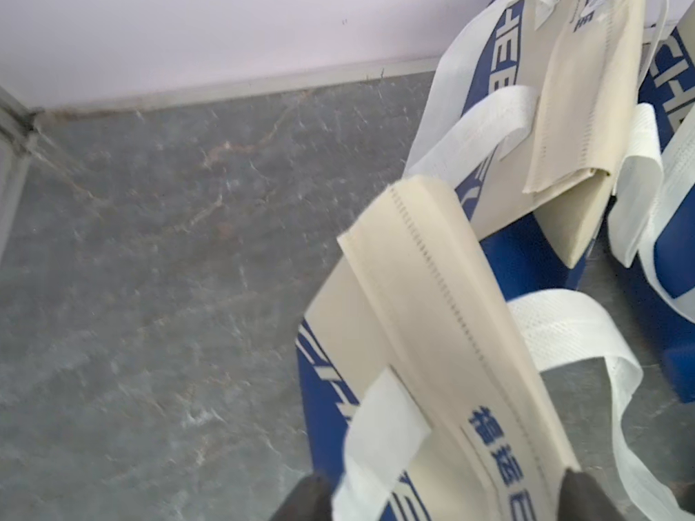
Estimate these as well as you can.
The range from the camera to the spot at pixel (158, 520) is 393 mm.
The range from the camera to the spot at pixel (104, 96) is 587 mm.
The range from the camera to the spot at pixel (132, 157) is 540 mm.
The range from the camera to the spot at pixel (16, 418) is 455 mm.
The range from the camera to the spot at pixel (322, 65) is 540 mm.
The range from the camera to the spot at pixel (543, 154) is 179 mm.
